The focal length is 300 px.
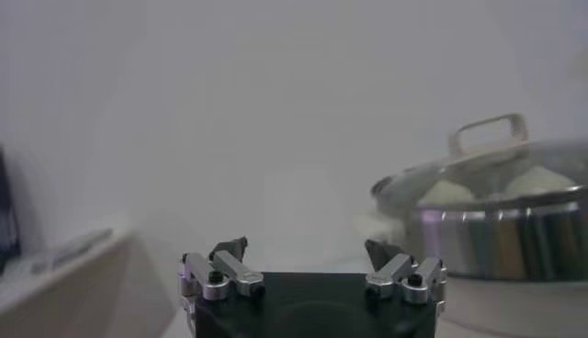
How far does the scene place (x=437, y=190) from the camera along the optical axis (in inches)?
17.58

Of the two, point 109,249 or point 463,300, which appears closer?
point 463,300

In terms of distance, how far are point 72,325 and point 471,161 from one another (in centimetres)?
91.8

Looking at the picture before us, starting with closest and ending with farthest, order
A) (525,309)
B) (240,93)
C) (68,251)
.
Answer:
(525,309)
(68,251)
(240,93)

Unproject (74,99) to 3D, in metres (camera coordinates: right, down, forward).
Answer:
(-0.507, -0.172, 0.694)

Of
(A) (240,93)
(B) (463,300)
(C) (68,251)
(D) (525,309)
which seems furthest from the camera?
(A) (240,93)

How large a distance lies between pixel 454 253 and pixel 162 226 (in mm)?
628

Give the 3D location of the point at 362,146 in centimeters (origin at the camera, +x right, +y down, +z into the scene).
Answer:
(16.0, -6.4, 70.9)

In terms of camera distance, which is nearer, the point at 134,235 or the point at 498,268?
the point at 498,268

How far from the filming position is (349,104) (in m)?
0.70

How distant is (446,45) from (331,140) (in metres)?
0.35

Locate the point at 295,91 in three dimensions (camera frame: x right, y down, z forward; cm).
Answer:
(0.3, -19.1, 70.1)

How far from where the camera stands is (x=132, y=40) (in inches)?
27.17

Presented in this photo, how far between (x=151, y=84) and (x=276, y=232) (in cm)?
44.9

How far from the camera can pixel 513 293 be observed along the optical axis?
256mm

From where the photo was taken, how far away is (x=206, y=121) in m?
0.70

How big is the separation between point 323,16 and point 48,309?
94.2 cm

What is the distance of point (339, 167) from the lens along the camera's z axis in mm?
709

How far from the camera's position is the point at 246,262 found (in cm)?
71.0

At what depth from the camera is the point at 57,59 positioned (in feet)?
2.26

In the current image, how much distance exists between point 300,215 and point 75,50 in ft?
2.11

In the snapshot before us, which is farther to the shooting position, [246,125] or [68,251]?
[246,125]

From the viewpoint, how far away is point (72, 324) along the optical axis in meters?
0.71
